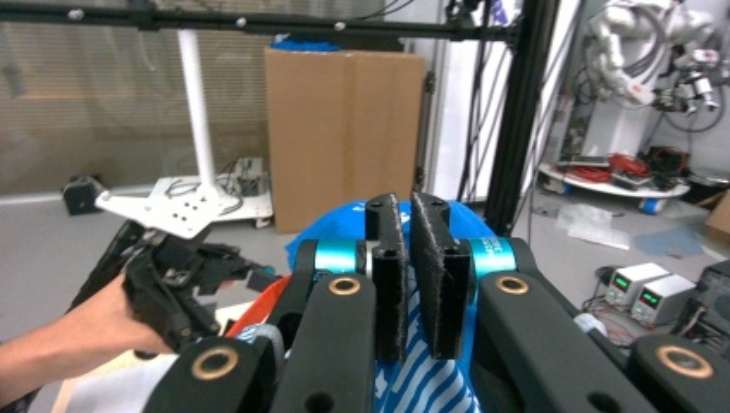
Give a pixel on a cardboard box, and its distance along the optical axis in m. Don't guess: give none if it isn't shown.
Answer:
column 345, row 129, 1.74 m
